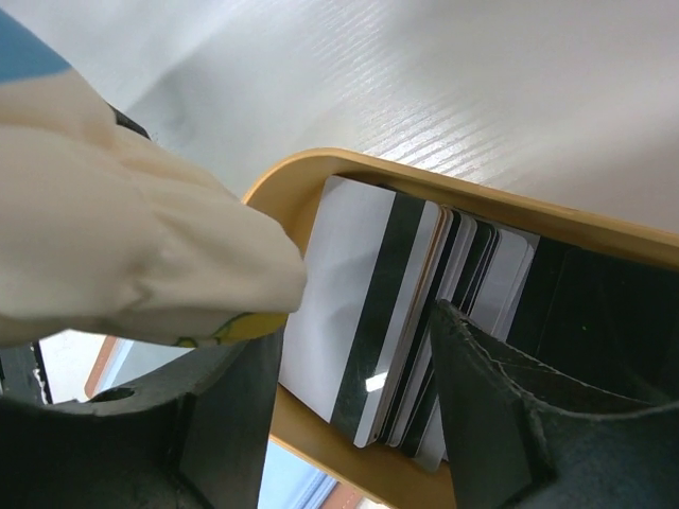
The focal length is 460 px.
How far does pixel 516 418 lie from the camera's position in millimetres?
65

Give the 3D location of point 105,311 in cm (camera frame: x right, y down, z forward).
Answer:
(-3.2, 0.8, 6.4)

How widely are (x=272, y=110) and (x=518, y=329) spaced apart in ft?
0.47

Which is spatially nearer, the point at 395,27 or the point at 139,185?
the point at 139,185

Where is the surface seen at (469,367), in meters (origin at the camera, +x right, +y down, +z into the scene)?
(0.027, 0.023, 0.093)

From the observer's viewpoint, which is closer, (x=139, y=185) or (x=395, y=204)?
(x=139, y=185)

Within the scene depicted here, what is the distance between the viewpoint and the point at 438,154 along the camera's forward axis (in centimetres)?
17.6

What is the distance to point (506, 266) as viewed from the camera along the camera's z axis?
142 millimetres

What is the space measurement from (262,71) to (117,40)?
0.11 m

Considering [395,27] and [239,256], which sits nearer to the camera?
[239,256]

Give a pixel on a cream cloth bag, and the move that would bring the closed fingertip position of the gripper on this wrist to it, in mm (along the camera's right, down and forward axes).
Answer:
(71, 211), offset (-40, -23, -89)

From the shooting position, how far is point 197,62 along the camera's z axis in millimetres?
235

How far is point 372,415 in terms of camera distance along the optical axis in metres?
0.15

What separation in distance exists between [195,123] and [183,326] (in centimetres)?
18.6

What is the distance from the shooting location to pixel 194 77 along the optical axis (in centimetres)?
23.6

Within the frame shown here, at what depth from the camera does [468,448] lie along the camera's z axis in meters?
0.09

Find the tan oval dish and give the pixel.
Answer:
(550, 222)

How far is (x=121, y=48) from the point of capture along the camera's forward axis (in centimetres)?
26.2

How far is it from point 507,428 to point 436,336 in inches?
2.46
